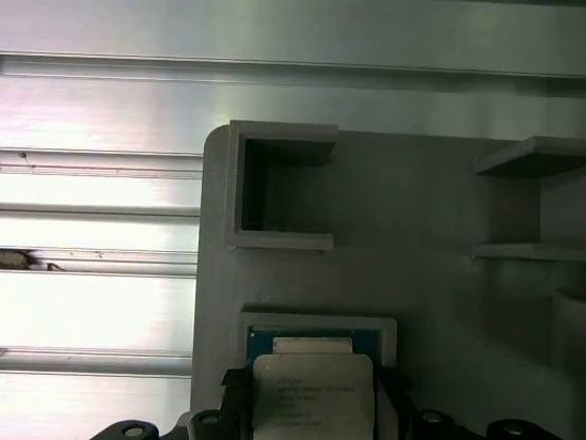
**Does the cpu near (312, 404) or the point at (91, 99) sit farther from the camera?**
The point at (91, 99).

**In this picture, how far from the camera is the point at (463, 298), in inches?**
6.5 inches.

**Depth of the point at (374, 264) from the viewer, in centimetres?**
16.5 centimetres.

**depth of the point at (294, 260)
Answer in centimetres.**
16.5 centimetres.

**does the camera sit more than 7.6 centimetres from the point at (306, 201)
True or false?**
True.

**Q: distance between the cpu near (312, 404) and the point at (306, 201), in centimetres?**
7.4 centimetres.

